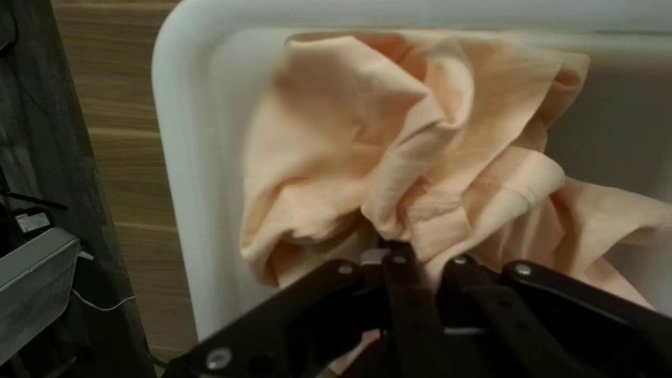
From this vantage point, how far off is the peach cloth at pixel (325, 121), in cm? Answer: Its depth is about 14.3 cm.
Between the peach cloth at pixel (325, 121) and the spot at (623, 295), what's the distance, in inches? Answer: Just about 6.5 in.
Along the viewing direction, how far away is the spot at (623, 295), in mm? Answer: The spot at (623, 295) sits about 183 mm away.
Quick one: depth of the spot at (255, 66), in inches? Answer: Close to 5.7 in.
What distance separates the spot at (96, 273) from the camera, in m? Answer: Its depth is about 1.769 m.
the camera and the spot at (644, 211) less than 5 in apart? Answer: nope
